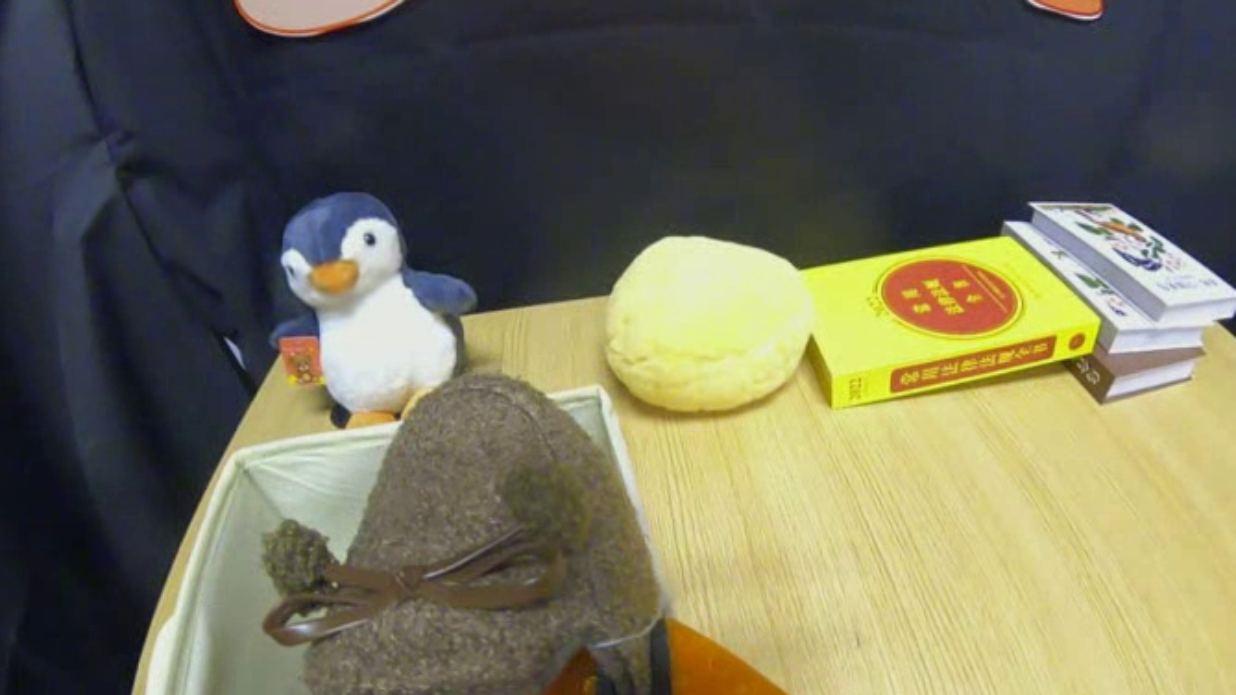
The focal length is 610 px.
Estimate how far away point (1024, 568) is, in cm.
32.4
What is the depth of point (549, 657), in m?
0.108
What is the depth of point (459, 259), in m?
0.713
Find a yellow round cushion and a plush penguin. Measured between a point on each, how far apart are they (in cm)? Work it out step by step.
Yellow round cushion: pixel (708, 322), depth ≈ 41.8 cm
Plush penguin: pixel (368, 311), depth ≈ 44.2 cm
Gap across the image ≈ 26.1 cm
Depth gap = 44.2 - 41.8 = 2.4 cm
Total distance = sqrt(gap across the image^2 + depth gap^2) = sqrt(26.1^2 + 2.4^2) = 26.2 cm
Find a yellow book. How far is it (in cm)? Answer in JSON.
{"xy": [945, 320], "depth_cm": 47.3}
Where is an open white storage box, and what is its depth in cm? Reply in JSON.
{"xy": [224, 653], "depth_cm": 18.5}
